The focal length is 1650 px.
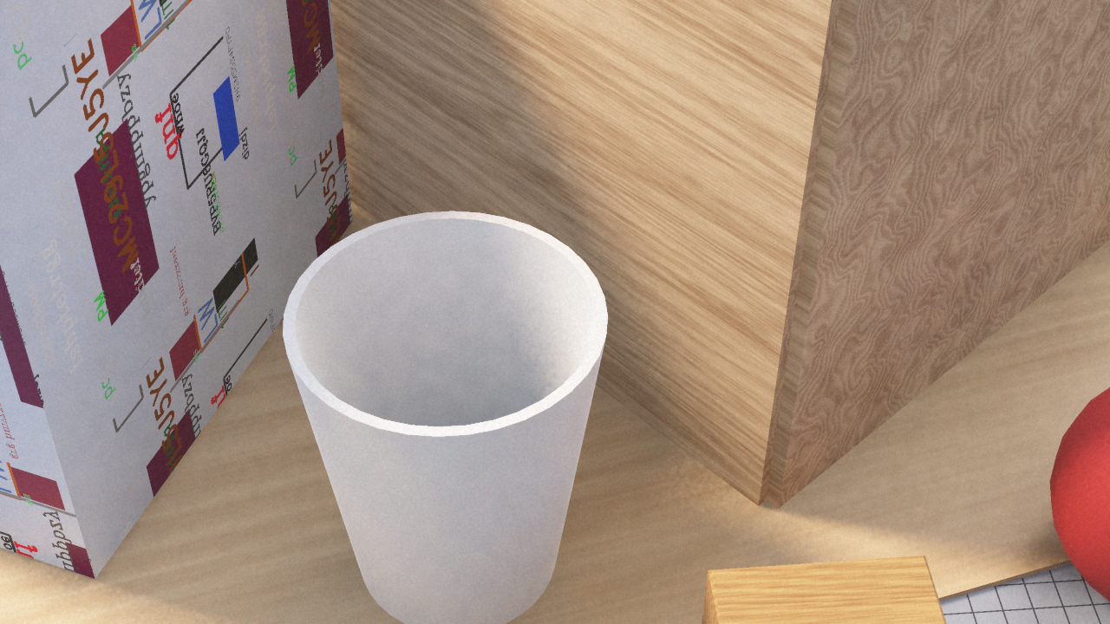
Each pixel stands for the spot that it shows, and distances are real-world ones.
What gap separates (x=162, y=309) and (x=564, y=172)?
121 millimetres

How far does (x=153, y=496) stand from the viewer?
0.490 metres

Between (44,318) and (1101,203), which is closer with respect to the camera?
(44,318)

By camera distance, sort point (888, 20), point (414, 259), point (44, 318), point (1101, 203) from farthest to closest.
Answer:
point (1101, 203), point (414, 259), point (44, 318), point (888, 20)

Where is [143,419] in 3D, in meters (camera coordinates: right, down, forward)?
(-0.117, 0.031, 0.471)

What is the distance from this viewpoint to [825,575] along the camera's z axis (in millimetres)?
402

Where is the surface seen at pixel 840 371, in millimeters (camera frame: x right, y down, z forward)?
(81, 17, 469)

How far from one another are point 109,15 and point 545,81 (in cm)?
12.3

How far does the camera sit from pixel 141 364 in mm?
462

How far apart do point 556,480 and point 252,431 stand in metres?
0.130

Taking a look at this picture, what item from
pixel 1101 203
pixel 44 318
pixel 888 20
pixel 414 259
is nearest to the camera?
pixel 888 20

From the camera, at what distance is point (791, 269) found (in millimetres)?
425

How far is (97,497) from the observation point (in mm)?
457

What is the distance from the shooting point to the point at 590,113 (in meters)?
0.457

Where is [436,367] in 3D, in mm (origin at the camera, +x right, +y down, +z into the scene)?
(-33, 16, 467)

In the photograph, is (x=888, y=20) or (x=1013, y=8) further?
(x=1013, y=8)

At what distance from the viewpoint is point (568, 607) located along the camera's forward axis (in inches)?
18.23

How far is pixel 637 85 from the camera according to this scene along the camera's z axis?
17.14 inches

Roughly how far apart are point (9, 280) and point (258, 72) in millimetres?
121

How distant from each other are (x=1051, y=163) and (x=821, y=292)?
0.372 feet

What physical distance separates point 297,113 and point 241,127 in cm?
3.7

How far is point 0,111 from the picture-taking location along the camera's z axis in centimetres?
37.0

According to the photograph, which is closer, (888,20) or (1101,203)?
(888,20)
